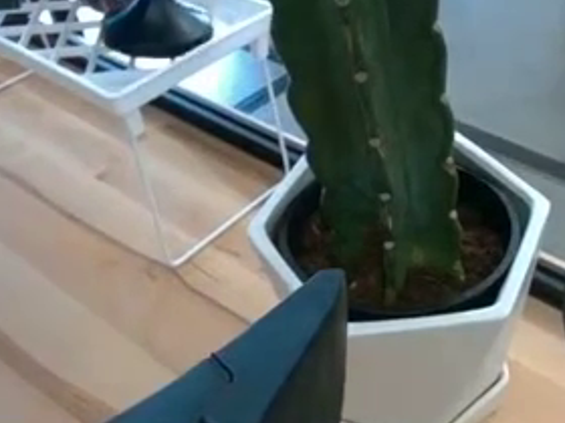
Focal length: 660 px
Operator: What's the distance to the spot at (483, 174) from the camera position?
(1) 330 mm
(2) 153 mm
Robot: 1
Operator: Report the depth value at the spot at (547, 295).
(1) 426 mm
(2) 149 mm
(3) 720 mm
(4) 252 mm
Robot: 1
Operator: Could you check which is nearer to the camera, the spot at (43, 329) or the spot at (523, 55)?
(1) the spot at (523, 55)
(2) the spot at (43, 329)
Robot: 2
